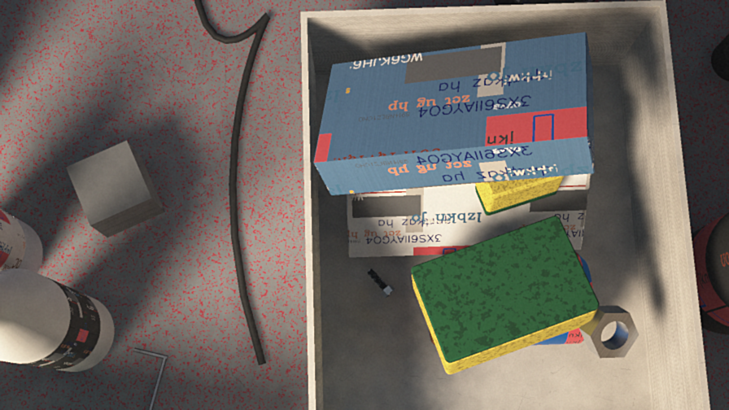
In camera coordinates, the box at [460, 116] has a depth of 62.5 cm.
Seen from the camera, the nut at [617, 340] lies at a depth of 66.8 cm.
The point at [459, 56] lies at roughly 65.8 cm from the camera.
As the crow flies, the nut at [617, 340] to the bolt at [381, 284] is 18.6 cm.
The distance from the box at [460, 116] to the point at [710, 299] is 23.6 cm.
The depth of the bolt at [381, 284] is 75.3 cm.
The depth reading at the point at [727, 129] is 79.0 cm.
